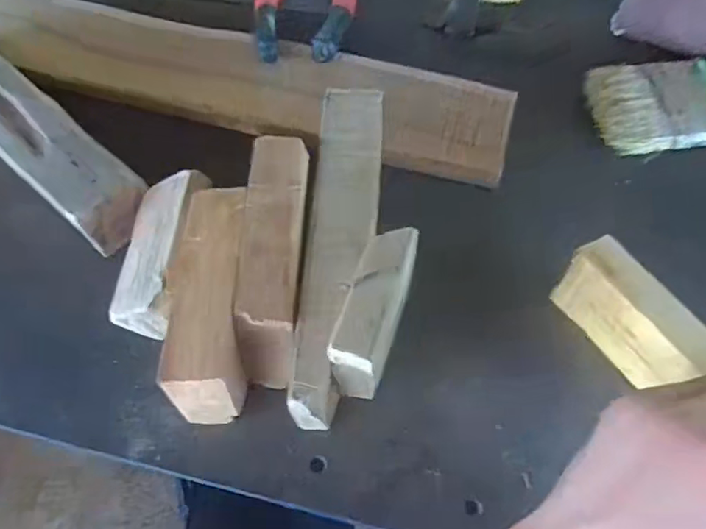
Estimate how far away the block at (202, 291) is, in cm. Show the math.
Endpoints: (201, 190), (202, 424)
True size ~ 10.8 cm
Size in the image = sqrt((202 - 201)**2 + (424 - 190)**2) = 234 px
Focal length ~ 580 px
Depth = focal length * true size / size in the image = 580 * 10.8 / 234 = 26.8 cm
